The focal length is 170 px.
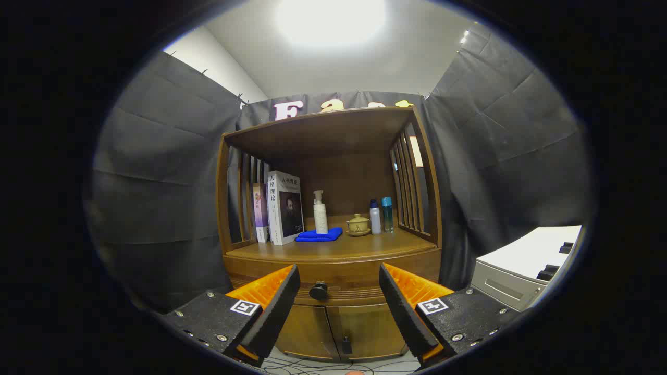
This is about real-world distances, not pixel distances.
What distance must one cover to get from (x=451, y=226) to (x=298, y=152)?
1226mm

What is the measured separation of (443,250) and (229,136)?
1.555 meters

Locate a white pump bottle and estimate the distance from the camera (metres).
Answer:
[320,212], 0.606 metres

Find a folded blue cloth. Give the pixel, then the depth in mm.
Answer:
[319, 237], 542 mm

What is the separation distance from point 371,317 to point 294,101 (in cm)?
210.7

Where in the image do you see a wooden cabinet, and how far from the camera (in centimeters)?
(333, 260), 34.5 centimeters

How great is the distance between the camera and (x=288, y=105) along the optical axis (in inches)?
61.58

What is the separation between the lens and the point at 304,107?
1.611 m

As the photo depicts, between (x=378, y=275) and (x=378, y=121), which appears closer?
(x=378, y=275)

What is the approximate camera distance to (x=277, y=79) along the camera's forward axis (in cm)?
204.2

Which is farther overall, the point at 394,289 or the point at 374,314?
the point at 374,314

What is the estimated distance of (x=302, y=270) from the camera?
0.337 m

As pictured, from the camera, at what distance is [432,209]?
344 millimetres

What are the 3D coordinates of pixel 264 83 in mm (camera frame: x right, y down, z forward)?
(-1242, -2149, 2089)

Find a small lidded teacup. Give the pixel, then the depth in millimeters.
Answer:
[358,224], 568 millimeters

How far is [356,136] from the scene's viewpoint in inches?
21.11

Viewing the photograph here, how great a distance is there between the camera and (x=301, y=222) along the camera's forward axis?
649 millimetres

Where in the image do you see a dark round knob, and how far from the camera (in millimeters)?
[318, 290], 288 millimeters

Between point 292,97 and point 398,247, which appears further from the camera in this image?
point 292,97

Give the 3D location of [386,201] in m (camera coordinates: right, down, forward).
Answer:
(0.171, 0.028, 0.592)

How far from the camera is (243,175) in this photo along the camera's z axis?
0.534 metres

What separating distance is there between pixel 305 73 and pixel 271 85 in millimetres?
663
